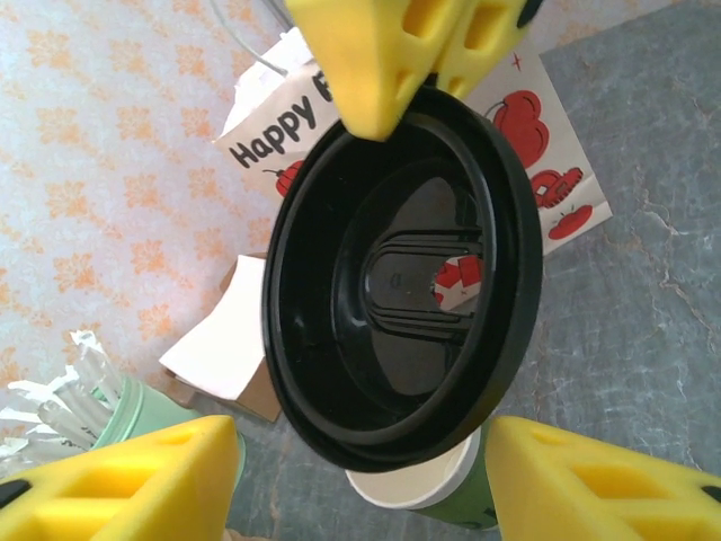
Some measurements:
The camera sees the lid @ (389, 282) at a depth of 12.9 cm.
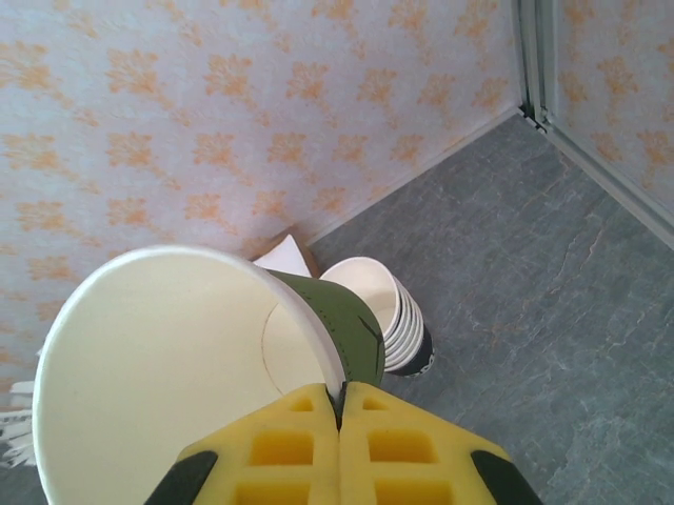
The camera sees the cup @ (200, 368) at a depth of 15.1 cm.
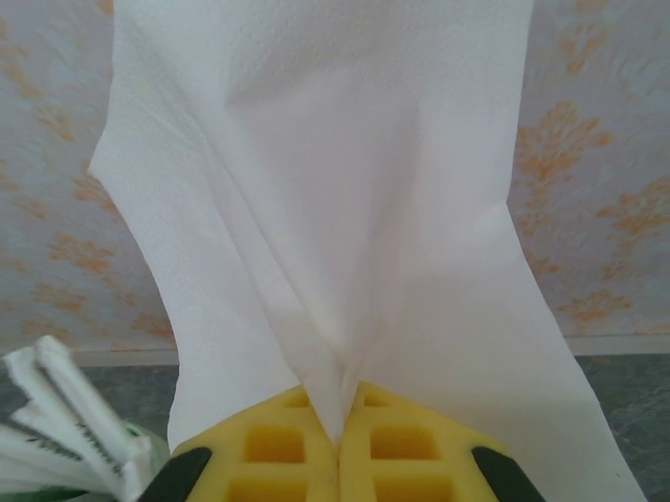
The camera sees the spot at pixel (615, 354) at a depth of 37.3 cm.
